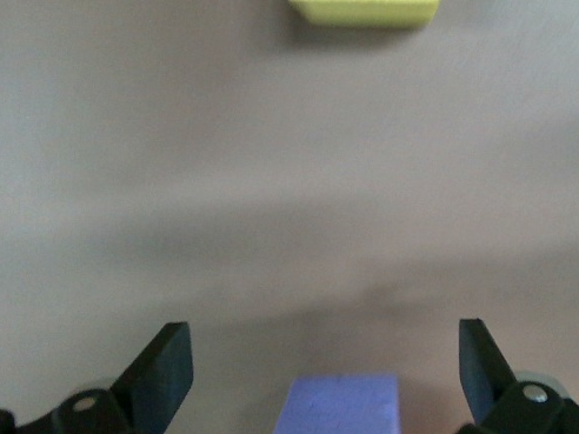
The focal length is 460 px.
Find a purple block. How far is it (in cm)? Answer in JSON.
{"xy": [337, 407], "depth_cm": 21.9}
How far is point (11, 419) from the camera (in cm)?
9.9
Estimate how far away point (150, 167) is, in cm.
24.8
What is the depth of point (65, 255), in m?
0.26
